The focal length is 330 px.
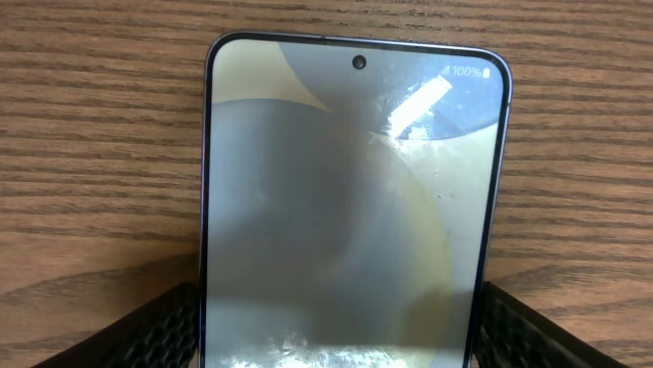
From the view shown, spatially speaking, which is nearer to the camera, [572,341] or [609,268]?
[572,341]

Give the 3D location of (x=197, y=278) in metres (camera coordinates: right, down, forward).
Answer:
(-0.038, 0.027, 0.096)

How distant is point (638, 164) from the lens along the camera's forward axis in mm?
93

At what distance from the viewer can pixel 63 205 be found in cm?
9.3

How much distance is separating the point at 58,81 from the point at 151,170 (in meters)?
0.03

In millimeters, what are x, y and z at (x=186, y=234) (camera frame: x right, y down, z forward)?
(-40, 14, 95)

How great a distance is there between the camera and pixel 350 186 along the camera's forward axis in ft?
0.28

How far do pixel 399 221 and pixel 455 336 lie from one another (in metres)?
0.04

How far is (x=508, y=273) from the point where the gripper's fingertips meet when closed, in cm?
5.5

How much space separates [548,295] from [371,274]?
0.06m

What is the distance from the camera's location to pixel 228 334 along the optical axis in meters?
0.09

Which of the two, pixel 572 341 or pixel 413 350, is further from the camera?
pixel 413 350

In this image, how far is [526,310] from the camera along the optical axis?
0.255 ft

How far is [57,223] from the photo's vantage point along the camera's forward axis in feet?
0.31

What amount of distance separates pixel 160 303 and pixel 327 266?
0.04m

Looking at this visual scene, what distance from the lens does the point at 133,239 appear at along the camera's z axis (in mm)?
95

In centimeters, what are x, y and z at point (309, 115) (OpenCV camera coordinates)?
(-0.4, -1.7, 8.2)

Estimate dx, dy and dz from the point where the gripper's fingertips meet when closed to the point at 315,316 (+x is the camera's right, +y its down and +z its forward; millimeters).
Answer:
(-2, 2, -6)

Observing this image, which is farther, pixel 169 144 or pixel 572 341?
pixel 169 144

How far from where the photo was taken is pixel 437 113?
8.2 cm

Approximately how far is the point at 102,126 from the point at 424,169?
0.287ft

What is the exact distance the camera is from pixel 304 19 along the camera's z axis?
0.09m

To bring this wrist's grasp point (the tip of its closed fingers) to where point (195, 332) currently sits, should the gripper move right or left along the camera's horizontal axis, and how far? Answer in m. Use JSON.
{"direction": "left", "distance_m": 0.035}

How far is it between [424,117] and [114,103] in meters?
0.08
